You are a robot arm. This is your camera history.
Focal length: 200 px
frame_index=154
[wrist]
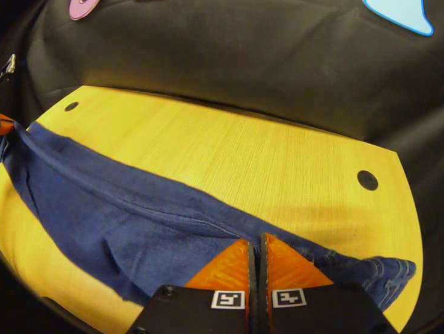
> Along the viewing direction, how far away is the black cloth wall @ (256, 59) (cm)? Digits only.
26.5
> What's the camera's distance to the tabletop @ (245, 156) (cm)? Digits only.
30.7
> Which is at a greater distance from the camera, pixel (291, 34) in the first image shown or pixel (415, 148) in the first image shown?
pixel (415, 148) in the first image shown
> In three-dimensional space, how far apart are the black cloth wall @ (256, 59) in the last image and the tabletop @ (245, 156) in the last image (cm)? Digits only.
18.4
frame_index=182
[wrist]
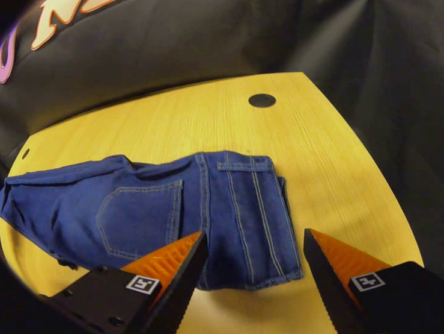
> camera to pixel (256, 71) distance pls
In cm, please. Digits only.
41.4
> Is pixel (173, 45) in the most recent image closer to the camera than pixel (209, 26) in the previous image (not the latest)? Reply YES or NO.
NO.
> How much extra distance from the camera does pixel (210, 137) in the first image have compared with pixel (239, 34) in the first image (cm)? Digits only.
10.0
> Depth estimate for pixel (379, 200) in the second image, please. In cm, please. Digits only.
18.1
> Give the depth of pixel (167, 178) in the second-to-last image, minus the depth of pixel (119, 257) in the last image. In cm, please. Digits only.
8.5
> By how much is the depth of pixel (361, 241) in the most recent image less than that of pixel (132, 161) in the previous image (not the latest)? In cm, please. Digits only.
13.4
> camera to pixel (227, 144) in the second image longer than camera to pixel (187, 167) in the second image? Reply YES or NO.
YES.
